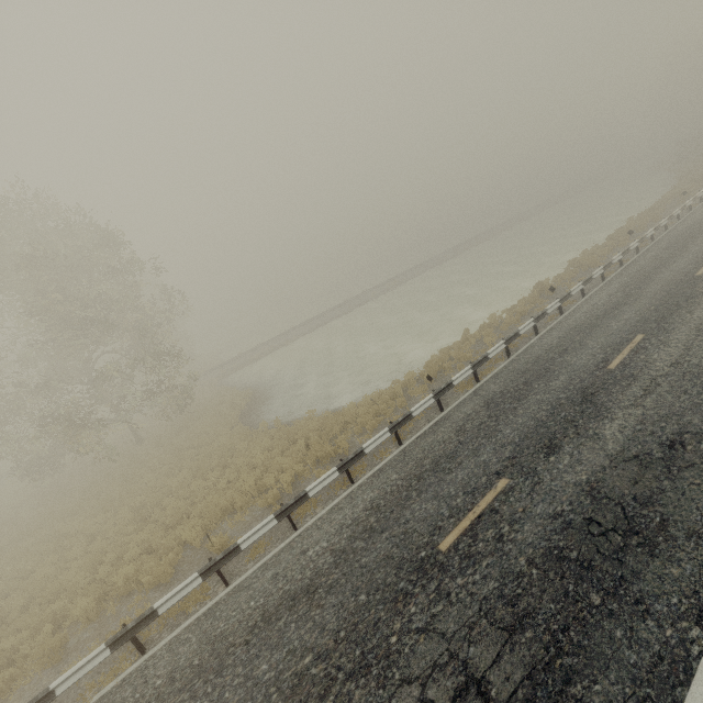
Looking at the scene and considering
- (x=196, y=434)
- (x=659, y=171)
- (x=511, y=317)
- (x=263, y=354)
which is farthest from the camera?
(x=659, y=171)

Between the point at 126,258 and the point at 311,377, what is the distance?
1417cm

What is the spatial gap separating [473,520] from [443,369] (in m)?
8.89

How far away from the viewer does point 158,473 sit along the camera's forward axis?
17.0 metres

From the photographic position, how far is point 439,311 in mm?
27719

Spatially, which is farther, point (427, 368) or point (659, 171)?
point (659, 171)

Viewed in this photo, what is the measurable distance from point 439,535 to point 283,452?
29.2 ft

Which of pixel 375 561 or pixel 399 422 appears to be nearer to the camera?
pixel 375 561

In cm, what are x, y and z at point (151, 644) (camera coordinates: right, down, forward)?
(-457, 668, 802)

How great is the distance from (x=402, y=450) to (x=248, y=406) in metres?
15.1

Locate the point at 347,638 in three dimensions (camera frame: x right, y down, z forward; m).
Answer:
(-0.07, 4.94, 6.04)

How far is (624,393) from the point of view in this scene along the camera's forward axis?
8930 millimetres

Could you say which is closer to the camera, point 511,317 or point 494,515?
point 494,515

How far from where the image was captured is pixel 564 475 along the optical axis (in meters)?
7.38

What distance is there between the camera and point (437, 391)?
11680 millimetres

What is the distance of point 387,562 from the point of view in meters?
7.14

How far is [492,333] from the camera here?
16.0 m

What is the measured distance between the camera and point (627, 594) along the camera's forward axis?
16.6 ft

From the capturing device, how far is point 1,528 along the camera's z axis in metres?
18.4

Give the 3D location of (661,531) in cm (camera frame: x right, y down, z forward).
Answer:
(501, 290, 567)

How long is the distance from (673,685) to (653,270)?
55.1 ft

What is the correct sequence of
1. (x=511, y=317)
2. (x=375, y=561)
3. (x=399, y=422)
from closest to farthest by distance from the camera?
(x=375, y=561) < (x=399, y=422) < (x=511, y=317)

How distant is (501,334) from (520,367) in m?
4.05
